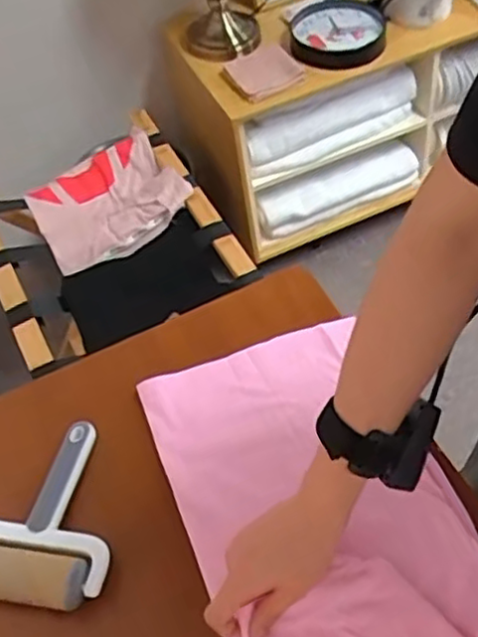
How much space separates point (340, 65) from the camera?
146.6 centimetres

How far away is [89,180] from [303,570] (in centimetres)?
111.0

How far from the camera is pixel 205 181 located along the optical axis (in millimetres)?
1566

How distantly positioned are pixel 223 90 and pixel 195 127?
0.093 metres

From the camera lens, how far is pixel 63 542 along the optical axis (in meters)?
0.586

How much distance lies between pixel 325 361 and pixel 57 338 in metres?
1.190

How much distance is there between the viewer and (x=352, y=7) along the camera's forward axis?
1.521 meters

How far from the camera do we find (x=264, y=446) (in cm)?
63.4

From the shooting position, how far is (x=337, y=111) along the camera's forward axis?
61.85 inches

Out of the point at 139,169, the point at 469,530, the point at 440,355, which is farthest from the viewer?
the point at 139,169

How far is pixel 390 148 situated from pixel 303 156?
241 mm

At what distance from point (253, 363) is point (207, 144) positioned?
0.936 metres

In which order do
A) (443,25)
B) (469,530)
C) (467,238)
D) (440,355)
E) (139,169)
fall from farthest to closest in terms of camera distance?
(443,25) > (139,169) > (469,530) > (440,355) > (467,238)

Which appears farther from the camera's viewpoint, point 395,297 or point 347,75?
point 347,75

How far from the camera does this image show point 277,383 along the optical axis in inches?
26.47

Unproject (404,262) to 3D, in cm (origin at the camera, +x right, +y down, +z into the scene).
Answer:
(10.3, -3.4, 42.3)

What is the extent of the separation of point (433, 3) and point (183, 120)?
0.582m

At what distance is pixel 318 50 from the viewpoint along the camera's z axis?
1430 millimetres

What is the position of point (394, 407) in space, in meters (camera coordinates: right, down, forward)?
(0.105, 0.061, 0.454)

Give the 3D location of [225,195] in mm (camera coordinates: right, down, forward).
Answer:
(-28, -277, 1600)

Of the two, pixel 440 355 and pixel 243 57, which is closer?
pixel 440 355

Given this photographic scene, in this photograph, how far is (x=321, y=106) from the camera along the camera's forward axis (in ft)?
5.045
